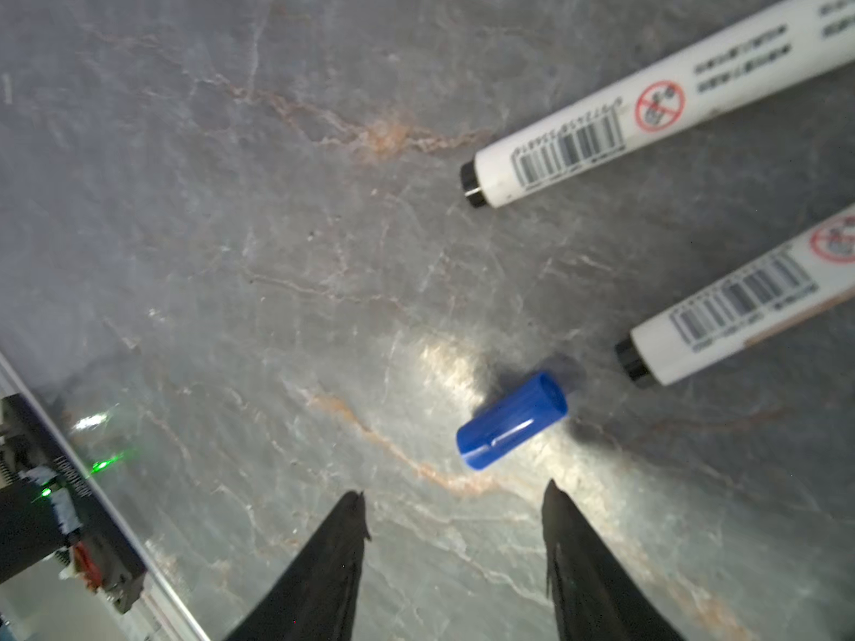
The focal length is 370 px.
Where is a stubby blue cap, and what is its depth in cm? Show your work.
Position in the image: (513, 421)
Opposite edges: (459, 453), (561, 388)
Apparent span = sqrt((561 - 459)^2 + (453 - 388)^2) = 121 px
Physical span: about 3.7 cm
Depth = focal length * physical span / apparent span = 370 * 3.7 / 121 = 11.3 cm
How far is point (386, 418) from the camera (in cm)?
14.0
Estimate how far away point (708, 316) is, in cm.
7.8
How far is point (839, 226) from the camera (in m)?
0.068
